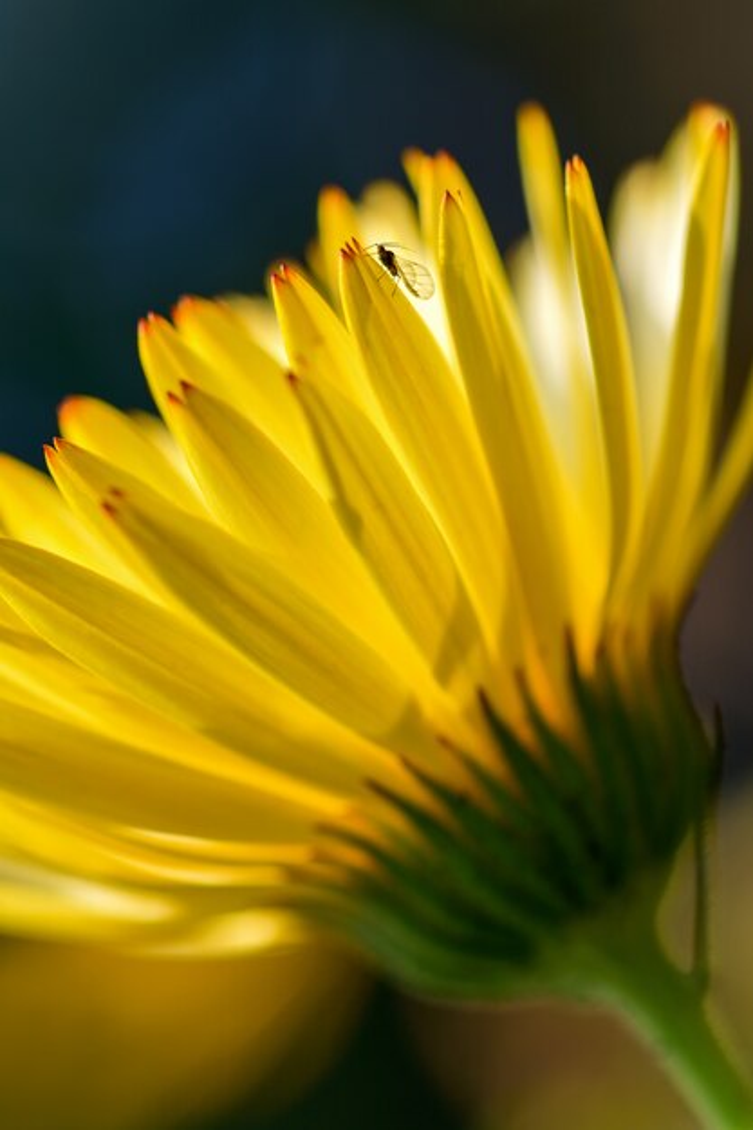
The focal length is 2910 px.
[request] What depth would a depth sensor at the camera report for the small fly at pixel x=403, y=269? Round it.
[reply] 0.12 metres
